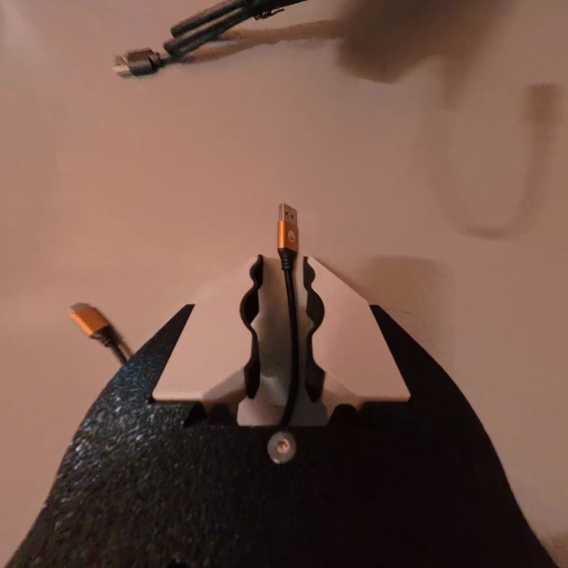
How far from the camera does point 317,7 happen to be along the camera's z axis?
17.3cm

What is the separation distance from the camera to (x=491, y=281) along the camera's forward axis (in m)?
0.142

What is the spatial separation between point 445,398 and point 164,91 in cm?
24.7

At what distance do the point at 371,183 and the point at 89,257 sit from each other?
0.203 meters

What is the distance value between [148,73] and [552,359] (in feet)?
1.071

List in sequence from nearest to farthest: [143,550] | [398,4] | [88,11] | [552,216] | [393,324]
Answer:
1. [143,550]
2. [393,324]
3. [552,216]
4. [398,4]
5. [88,11]

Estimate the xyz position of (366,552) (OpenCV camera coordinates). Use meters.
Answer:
(0.013, 0.043, 0.038)

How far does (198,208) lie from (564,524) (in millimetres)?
276

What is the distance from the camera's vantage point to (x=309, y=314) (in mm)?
113

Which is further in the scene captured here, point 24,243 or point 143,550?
point 24,243

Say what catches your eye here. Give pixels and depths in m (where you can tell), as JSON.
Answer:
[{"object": "pale bench", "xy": [153, 184], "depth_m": 0.171}, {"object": "orange-sleeved black usb cable", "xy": [287, 233]}]

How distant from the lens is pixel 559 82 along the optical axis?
0.151 m

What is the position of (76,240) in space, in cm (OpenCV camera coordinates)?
(-15.1, -3.1, 17.3)

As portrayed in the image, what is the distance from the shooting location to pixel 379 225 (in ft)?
0.501

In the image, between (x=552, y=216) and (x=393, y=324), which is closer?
(x=393, y=324)

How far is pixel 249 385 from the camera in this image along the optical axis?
73 millimetres

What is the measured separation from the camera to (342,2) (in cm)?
17.1

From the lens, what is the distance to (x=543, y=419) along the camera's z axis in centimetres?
13.1
